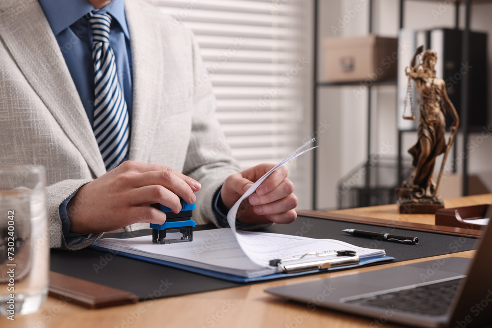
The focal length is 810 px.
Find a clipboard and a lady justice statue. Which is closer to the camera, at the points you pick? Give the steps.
Clipboard: pixel (269, 277), depth ≈ 73.4 cm
Lady justice statue: pixel (427, 135), depth ≈ 116.6 cm
Depths: 73.4 < 116.6
Answer: clipboard
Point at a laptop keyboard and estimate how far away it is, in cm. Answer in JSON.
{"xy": [415, 299], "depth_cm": 64.5}
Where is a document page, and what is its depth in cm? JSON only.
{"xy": [237, 245], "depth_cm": 84.3}
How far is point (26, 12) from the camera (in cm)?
114.6
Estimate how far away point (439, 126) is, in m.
1.17
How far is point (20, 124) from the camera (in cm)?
108.3
